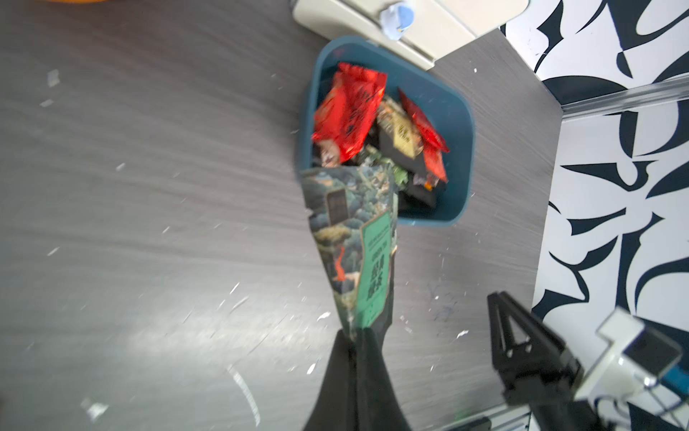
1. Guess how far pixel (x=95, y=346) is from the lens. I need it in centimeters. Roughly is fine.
Pixel (x=95, y=346) sits about 19 centimeters away.
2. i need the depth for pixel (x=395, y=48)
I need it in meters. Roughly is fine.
That's 0.28 meters.
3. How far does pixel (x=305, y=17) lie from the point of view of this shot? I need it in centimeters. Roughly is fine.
Somewhere near 25 centimeters.
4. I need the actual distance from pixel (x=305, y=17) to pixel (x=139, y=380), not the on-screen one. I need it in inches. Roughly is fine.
Looks like 14 inches.
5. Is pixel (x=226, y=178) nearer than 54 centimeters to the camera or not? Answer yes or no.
Yes
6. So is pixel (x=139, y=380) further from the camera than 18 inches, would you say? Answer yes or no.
No
